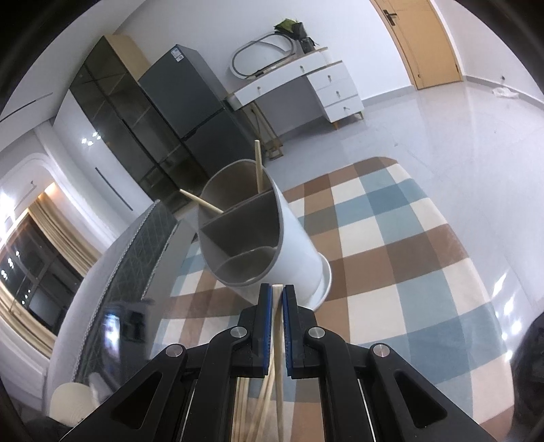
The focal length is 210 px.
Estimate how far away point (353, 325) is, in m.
0.212
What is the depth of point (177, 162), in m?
1.781
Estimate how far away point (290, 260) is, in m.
0.198
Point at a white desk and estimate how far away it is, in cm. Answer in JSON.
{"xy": [331, 78], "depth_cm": 127.1}
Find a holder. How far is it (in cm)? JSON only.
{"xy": [292, 245], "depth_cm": 19.8}
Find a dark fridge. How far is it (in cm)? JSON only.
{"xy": [194, 102], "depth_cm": 133.8}
